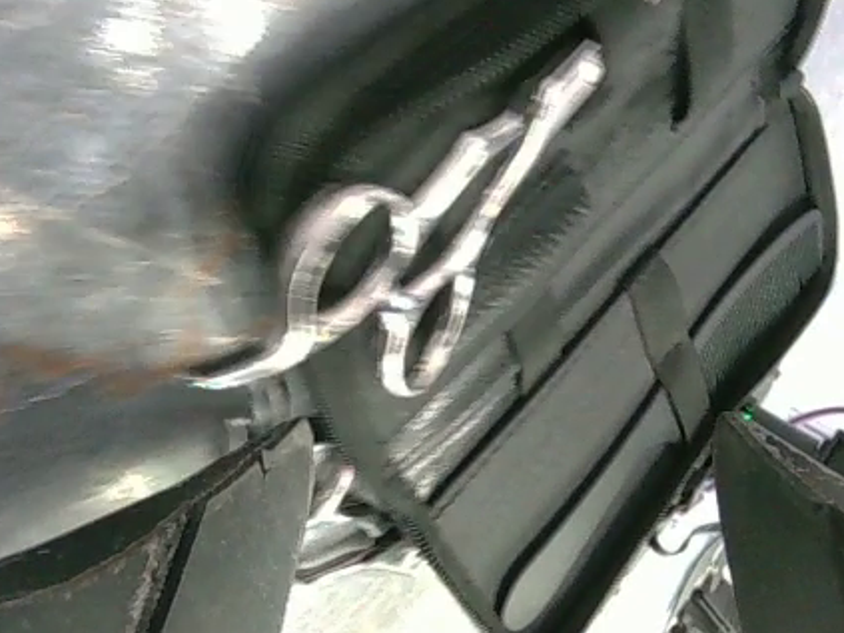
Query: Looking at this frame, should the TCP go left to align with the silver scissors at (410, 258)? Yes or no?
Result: Yes.
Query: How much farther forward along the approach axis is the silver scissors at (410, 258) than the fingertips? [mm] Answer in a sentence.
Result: The approach-axis offset between the TCP and the silver scissors at (410, 258) is 22 mm.
